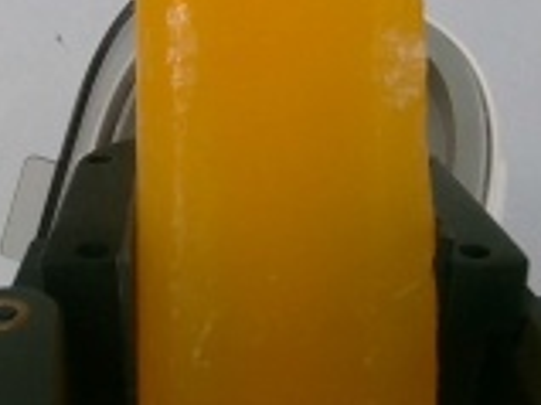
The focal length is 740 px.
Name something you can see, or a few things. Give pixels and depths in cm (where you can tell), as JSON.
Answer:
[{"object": "unlabelled orange block", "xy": [277, 154]}, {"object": "white bowl", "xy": [471, 120], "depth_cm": 13.7}]

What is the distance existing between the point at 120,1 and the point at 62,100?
0.109 feet

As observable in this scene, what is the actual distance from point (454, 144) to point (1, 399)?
0.318 feet

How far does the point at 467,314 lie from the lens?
0.082 meters

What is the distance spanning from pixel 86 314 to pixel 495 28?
0.162m

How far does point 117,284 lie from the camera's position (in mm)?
79

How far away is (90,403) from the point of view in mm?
82

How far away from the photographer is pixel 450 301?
82 mm

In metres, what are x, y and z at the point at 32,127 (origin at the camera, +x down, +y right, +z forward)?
(-0.021, -0.067, 0.204)

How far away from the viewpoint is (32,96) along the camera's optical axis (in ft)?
0.676

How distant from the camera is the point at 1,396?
0.207ft

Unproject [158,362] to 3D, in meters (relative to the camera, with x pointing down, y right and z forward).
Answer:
(0.017, -0.012, 0.078)

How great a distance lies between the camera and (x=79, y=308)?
80mm

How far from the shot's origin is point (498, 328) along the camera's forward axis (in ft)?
0.272
